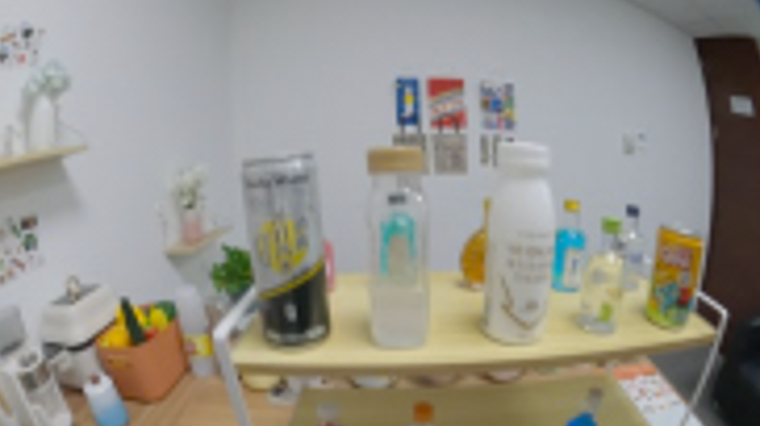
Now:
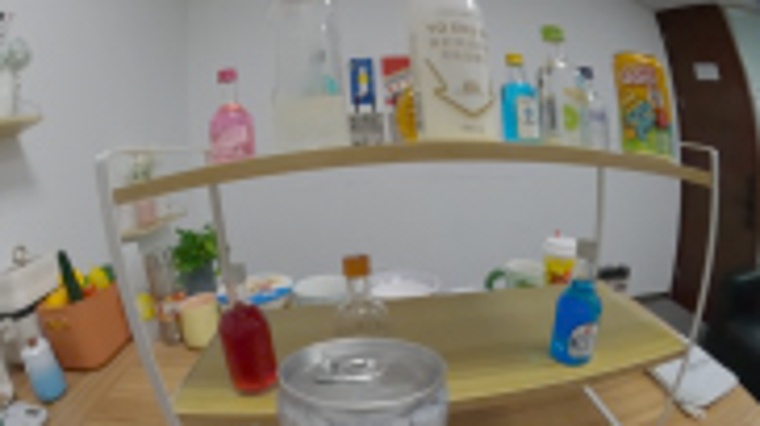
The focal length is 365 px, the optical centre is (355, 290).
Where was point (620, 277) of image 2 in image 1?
hidden
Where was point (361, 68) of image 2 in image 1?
[407, 88]
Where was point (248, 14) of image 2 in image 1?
[294, 26]
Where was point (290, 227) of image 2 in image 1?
[331, 243]
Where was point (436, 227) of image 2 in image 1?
hidden
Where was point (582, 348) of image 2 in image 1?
out of view
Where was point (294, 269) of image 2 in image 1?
hidden
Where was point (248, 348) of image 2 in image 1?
out of view
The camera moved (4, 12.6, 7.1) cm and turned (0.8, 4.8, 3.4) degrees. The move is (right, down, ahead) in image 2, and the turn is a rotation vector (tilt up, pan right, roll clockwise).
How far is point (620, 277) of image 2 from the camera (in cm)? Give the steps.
In image 1: hidden, so can't triangulate
Estimated depth: about 67.7 cm
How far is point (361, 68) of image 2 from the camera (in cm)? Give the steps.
In image 1: (407, 88)
Lens distortion: too large to triangulate
Estimated depth: about 168.3 cm
